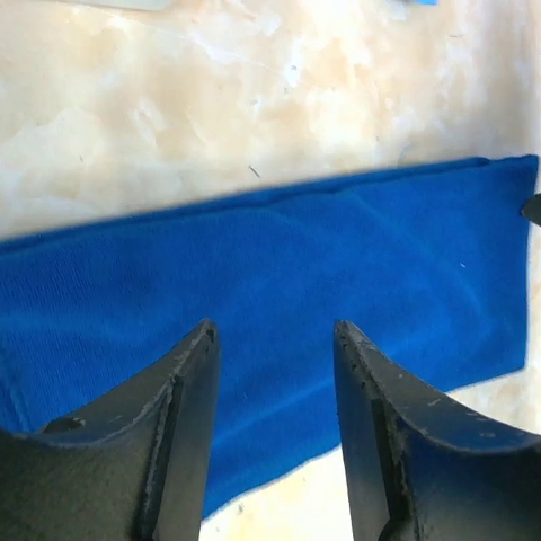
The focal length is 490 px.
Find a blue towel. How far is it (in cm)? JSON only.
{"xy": [43, 315], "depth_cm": 18.8}
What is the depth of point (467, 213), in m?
0.311
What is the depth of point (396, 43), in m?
0.273
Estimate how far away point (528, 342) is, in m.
0.378
